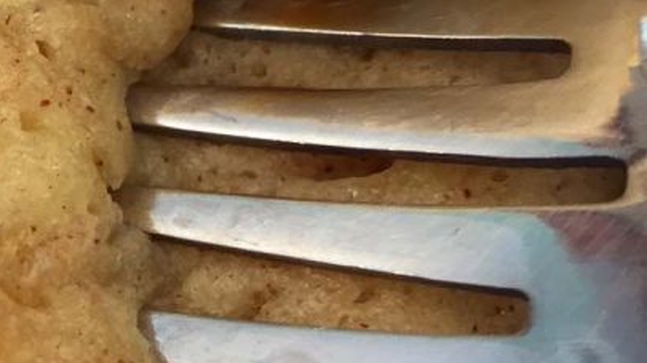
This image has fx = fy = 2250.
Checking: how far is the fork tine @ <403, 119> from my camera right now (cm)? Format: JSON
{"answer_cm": 14.8}

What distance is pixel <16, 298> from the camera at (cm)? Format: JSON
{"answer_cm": 14.3}

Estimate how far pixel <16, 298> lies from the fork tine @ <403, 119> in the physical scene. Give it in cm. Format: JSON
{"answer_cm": 2.8}

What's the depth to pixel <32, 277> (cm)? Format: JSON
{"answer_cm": 14.4}

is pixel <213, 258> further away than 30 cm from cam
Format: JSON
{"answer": false}

